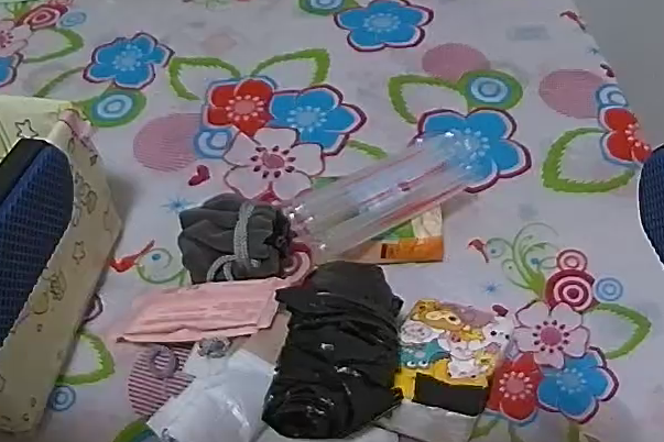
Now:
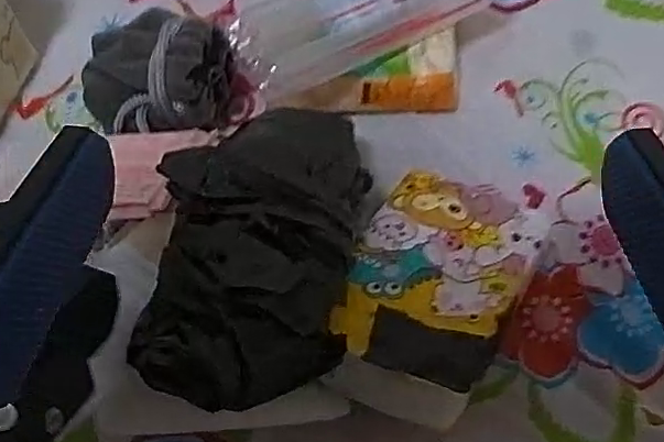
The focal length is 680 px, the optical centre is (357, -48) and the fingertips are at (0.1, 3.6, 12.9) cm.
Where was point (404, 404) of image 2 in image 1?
[438, 433]
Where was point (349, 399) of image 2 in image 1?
[399, 434]
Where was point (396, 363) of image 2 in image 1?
[436, 404]
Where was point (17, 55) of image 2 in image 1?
[111, 225]
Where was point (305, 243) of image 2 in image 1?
[374, 336]
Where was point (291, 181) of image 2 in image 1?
[359, 302]
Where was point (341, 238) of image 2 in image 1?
[393, 334]
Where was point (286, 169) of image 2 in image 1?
[354, 296]
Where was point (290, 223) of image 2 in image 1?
[365, 325]
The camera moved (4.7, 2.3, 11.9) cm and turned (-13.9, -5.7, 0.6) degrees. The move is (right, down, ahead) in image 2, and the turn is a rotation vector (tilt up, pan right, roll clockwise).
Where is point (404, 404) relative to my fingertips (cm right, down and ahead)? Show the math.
In image 1: (438, 433)
Lens distortion: too large to triangulate
Depth ≈ 14.3 cm
Right of the camera ≈ 1.2 cm
Down from the camera ≈ 11.4 cm
Offset = (right, down, depth) − fingertips = (1.2, 11.4, 14.3) − (0.1, 3.6, 12.9) = (1.1, 7.8, 1.4) cm
Between the fingers? no
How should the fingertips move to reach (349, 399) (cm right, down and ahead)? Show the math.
In image 1: (399, 434)
Lens distortion: too large to triangulate
Depth ≈ 16.4 cm
Right of the camera ≈ -0.2 cm
Down from the camera ≈ 12.8 cm
Offset = (right, down, depth) − fingertips = (-0.2, 12.8, 16.4) − (0.1, 3.6, 12.9) = (-0.3, 9.2, 3.5) cm
Between the fingers? no
